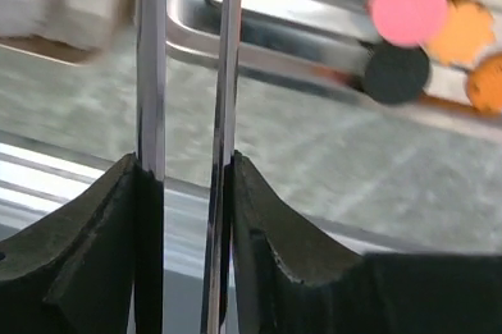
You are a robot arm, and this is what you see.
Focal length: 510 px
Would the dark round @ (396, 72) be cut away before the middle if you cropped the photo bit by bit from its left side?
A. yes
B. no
B.
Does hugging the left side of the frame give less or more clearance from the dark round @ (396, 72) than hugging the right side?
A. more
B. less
A.
